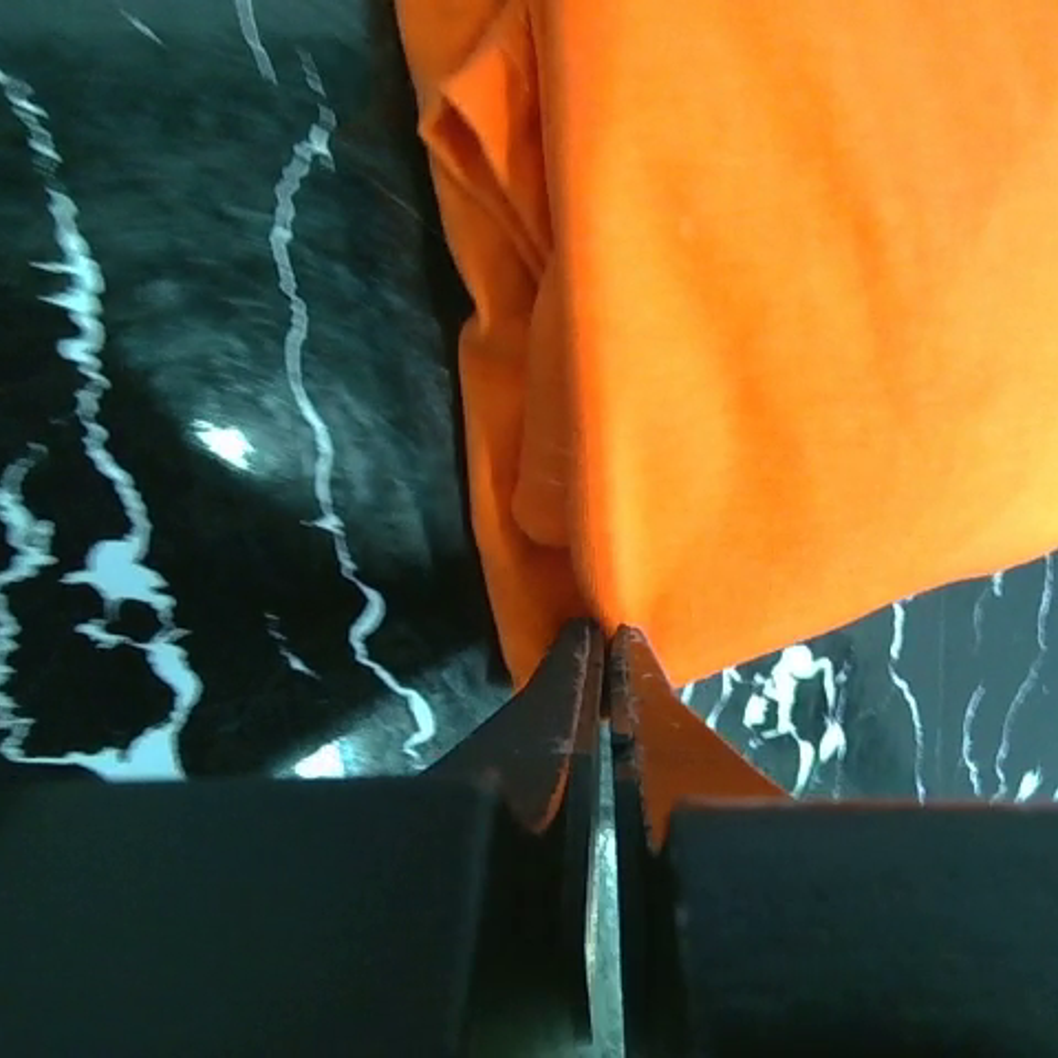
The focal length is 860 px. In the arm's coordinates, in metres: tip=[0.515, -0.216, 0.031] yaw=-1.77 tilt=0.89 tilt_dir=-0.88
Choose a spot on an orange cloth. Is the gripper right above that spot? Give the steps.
Orange cloth: pixel (849, 287)
Where the gripper would land: (555, 624)
Error right in the picture ~ 0.041 m
Error up in the picture ~ 0.062 m
Picture right, in the arm's axes = (cos(yaw), sin(yaw)) = (cos(-1.77), sin(-1.77)) = (-0.198, -0.980)
Picture up, in the arm's axes = (-sin(yaw), cos(yaw)) = (0.980, -0.198)
Move = error right * picture right + error up * picture up = 0.041 * (-0.198, -0.980) + 0.062 * (0.980, -0.198) = (0.053, -0.052) m
Target = tip + move = (0.515, -0.216) + (0.053, -0.052) = (0.568, -0.268) m
Distance to move = sqrt(0.053**2 + (-0.052)**2) = 0.074 m
Lined up (within 0.02 m)? 0.074 >= 0.02, so no
